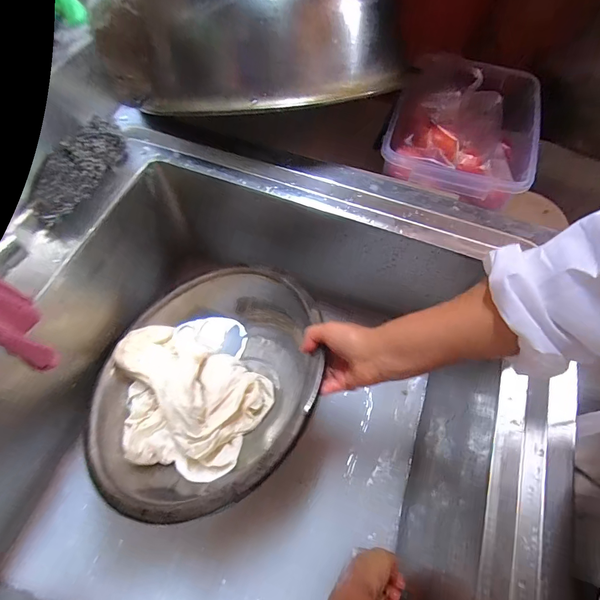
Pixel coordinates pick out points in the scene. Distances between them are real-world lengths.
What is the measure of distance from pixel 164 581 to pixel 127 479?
0.493ft

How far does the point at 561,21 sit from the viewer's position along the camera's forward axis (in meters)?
0.80

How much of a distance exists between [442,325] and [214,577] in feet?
1.53

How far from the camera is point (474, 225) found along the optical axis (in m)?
0.46

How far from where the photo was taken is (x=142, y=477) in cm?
49.1

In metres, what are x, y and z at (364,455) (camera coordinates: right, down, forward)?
(0.100, 0.244, 0.563)

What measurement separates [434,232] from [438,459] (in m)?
0.33

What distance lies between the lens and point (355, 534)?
522 millimetres

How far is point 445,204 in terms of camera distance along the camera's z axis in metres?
0.47

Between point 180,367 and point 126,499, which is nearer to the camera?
point 126,499

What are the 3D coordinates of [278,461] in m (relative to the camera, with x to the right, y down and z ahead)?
(-0.021, 0.163, 0.363)

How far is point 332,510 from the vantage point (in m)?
0.54

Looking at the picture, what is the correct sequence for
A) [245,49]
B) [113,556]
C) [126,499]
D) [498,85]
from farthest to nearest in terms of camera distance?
[498,85]
[113,556]
[245,49]
[126,499]

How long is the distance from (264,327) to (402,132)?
38.2 centimetres

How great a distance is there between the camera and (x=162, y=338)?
584 mm

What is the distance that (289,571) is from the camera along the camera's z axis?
503 millimetres

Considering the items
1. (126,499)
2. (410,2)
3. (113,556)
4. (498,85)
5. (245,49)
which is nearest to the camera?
(126,499)

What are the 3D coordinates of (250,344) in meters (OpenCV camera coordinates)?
(-0.085, 0.077, 0.617)

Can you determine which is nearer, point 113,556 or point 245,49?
point 245,49

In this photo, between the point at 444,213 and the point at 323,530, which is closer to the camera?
the point at 444,213

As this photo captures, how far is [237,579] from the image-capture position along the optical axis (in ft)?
1.62

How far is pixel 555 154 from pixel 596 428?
0.55m

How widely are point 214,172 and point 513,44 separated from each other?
93.5 centimetres
